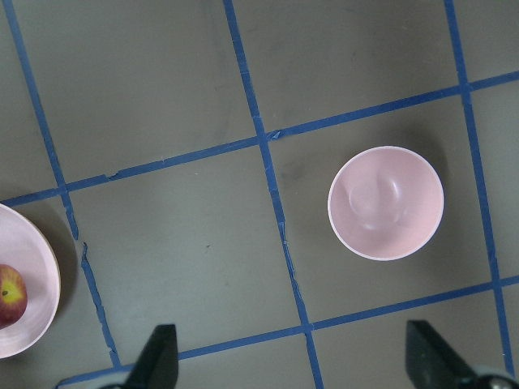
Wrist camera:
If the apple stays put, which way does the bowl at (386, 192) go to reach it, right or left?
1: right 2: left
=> 2
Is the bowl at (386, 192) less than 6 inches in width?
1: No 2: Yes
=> 2
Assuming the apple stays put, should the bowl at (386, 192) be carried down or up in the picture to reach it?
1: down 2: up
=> 1
